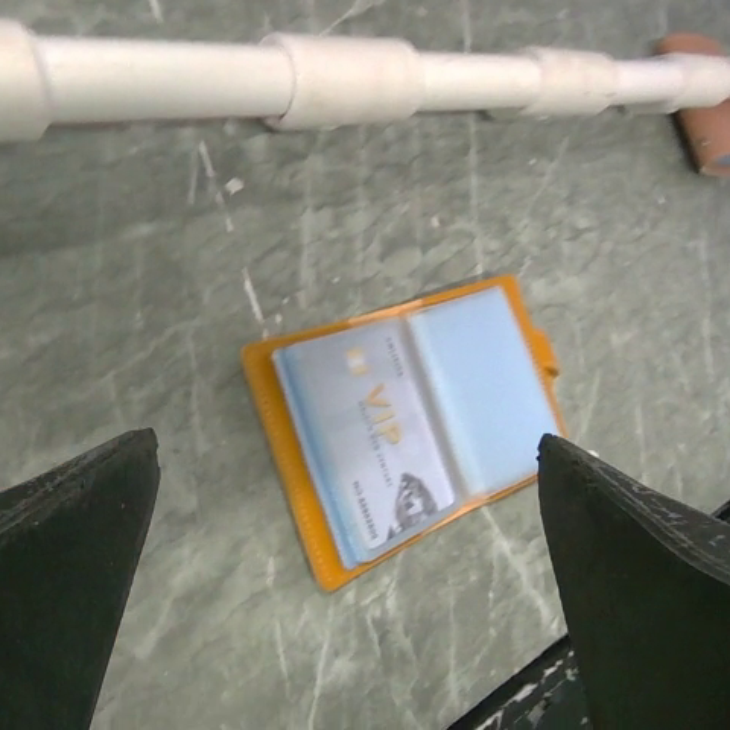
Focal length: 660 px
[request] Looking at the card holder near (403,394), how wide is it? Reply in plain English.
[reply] I'd say 101 mm.
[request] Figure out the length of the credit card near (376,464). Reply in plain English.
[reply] Roughly 92 mm.
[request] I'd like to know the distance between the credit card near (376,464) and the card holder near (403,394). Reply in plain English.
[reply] I get 36 mm.
